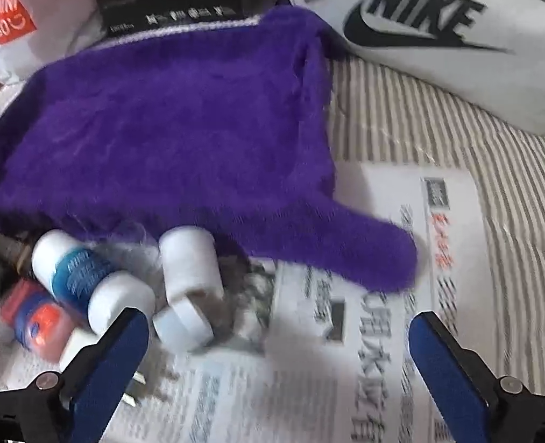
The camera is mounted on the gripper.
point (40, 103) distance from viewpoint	29.8 cm
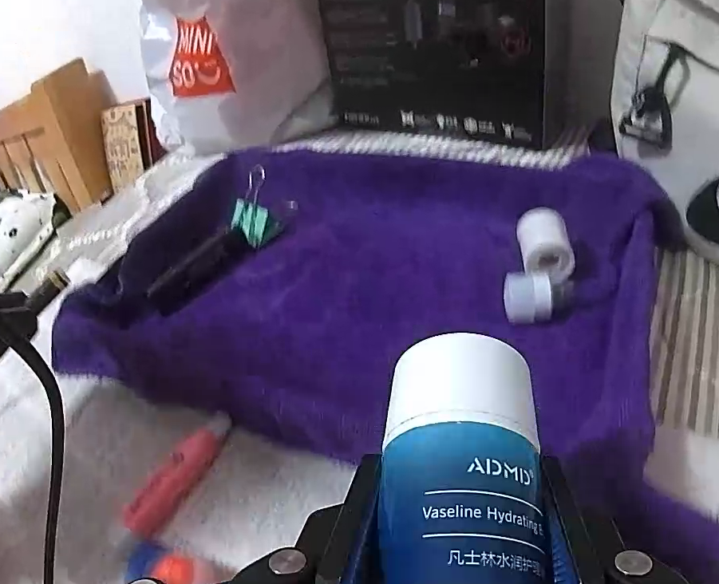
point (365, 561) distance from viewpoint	8.1 cm
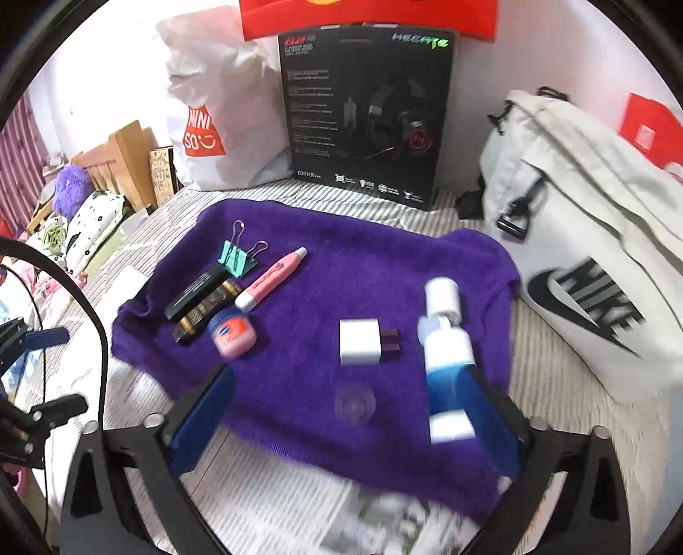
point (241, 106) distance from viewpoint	25.4 cm
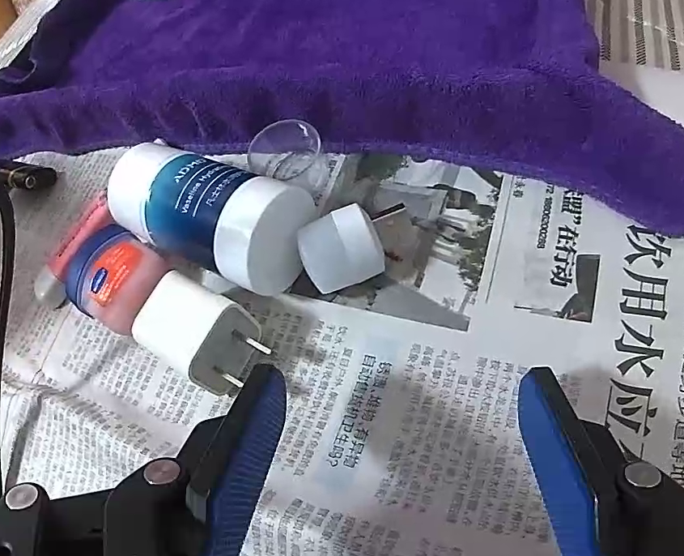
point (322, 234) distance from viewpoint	14.6 cm
